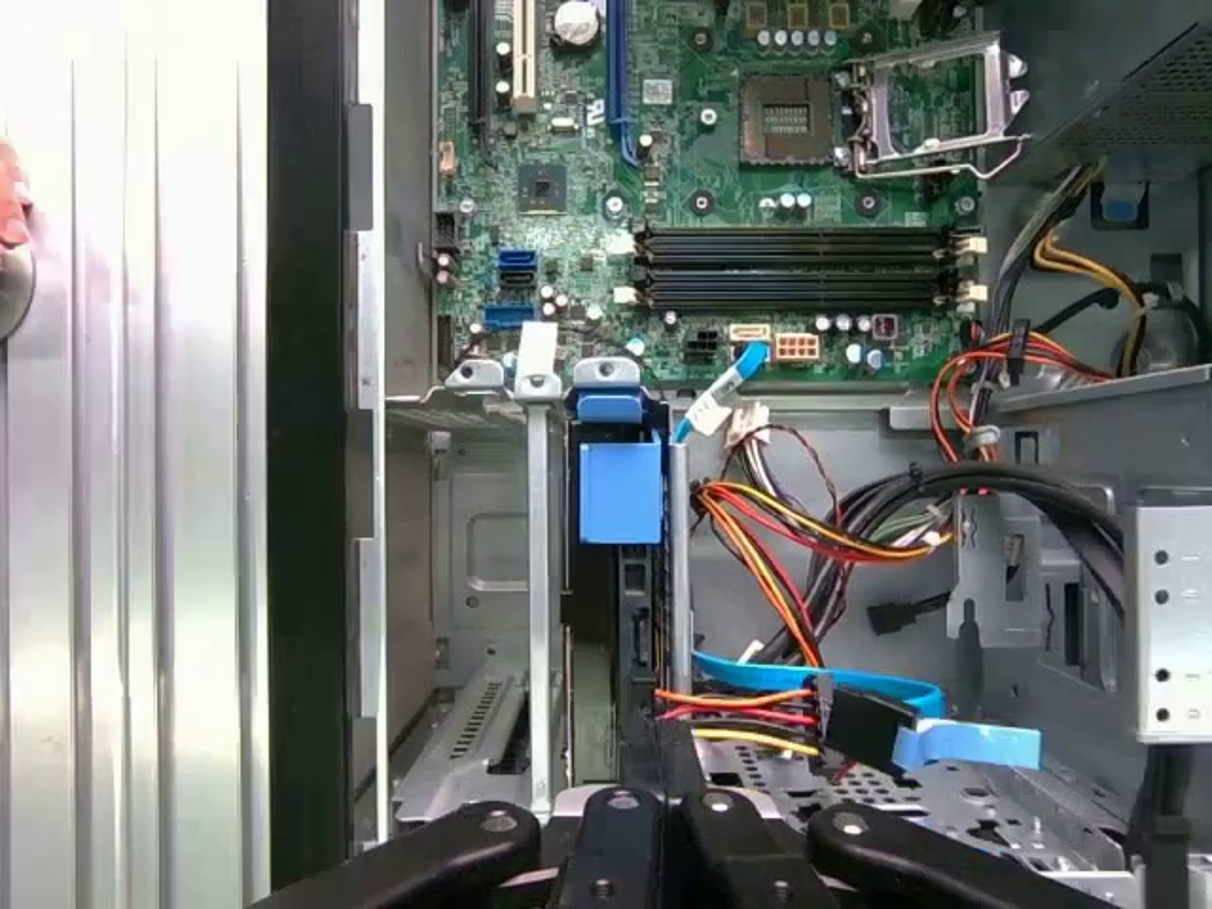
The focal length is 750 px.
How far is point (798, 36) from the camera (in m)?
0.33
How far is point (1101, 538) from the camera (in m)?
0.24
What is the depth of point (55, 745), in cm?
35.4
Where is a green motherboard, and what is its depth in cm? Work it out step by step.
Position in the image: (561, 180)
Endpoints: (438, 193), (978, 193)
Size in the image = 978 − 438 = 540 px
True size ≈ 24.4 cm
Depth = focal length × true size ÷ size in the image = 750 × 24.4 ÷ 540 = 33.9 cm
